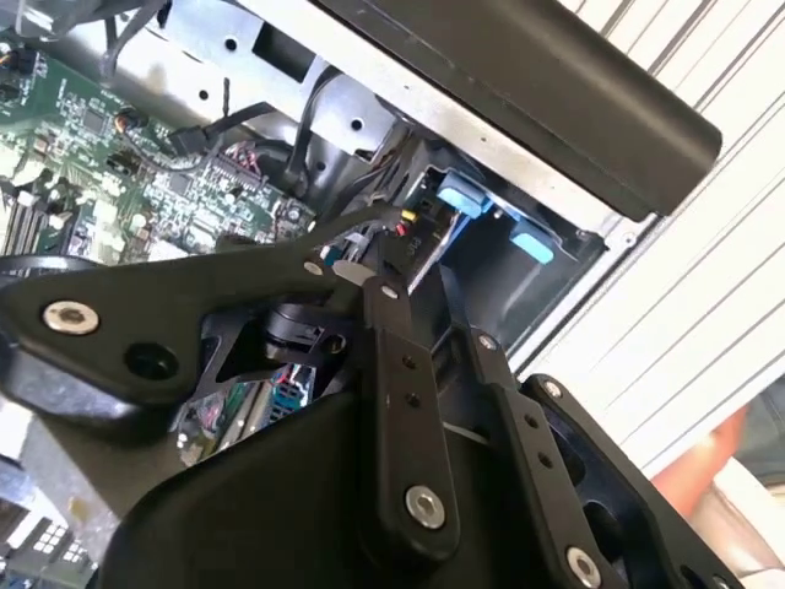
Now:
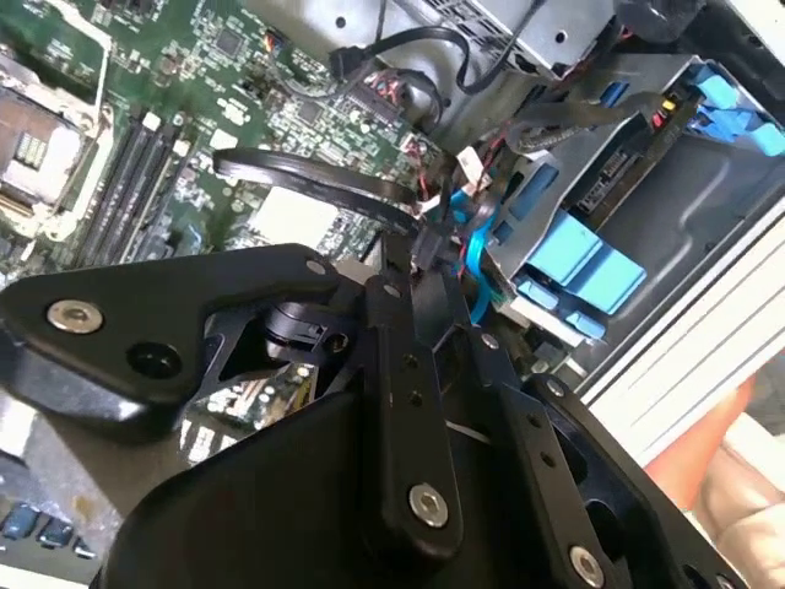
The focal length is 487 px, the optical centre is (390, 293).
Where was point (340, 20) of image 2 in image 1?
[203, 93]
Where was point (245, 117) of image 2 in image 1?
[121, 188]
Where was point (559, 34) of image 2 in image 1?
[355, 122]
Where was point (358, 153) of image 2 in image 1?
[234, 219]
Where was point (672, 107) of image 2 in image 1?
[414, 219]
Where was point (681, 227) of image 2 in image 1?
[503, 317]
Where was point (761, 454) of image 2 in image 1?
[752, 509]
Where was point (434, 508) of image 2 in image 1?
on the gripper
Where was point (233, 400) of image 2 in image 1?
hidden
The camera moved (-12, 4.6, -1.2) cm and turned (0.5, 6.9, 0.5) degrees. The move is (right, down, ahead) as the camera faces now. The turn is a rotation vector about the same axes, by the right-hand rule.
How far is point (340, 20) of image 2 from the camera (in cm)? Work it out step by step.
Match in image 1: (203, 93)
Lens distortion: small
Corrected for the turn = (203, 93) rotated by (-0.5, -6.9, -0.5) degrees = (131, 89)
Parallax in x = 131 - 340 = -209 px
Pixels from centre = 131 - 390 = -259 px
Depth = (focal length * move right - pixels from centre * move ahead) / parallax = (487 * (-12) - (-259) * (-1.2)) / (-209) = (-5844 - 310.8) / (-209) = -6154.8 / (-209) = 29.4 cm
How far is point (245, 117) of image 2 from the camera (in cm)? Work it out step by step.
Match in image 1: (121, 188)
Lens distortion: small
Corrected for the turn = (121, 188) rotated by (-0.5, -6.9, -0.5) degrees = (38, 187)
Parallax in x = 38 - 245 = -207 px
Pixels from centre = 38 - 390 = -352 px
Depth = (focal length * move right - pixels from centre * move ahead) / parallax = (487 * (-12) - (-352) * (-1.2)) / (-207) = (-5844 - 422.4) / (-207) = -6266.4 / (-207) = 30.3 cm
